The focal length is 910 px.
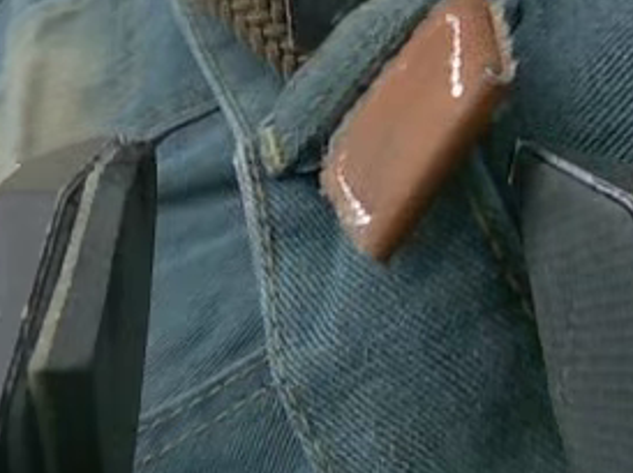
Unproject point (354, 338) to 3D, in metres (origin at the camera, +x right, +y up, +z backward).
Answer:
(0.005, -0.013, -0.125)

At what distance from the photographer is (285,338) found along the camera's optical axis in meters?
0.13

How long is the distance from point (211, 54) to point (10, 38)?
156 millimetres

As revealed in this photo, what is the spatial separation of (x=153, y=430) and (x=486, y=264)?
0.09 m

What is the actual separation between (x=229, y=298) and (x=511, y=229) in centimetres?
8.0

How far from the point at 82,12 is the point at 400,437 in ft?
0.73

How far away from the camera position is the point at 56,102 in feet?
0.90

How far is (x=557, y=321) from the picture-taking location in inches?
3.57

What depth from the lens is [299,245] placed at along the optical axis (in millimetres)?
138

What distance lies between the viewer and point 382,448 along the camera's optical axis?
0.12m

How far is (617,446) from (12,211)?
5.2 cm

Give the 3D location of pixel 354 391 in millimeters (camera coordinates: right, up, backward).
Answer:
(5, -20, -122)

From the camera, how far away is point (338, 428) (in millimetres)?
122

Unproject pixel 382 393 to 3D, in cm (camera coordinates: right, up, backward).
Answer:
(0.8, -2.0, -12.0)

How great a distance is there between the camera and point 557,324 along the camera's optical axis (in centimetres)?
9.1

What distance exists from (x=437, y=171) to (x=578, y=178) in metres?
0.02

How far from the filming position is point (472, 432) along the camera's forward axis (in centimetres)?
11.6

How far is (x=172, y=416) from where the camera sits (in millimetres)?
180
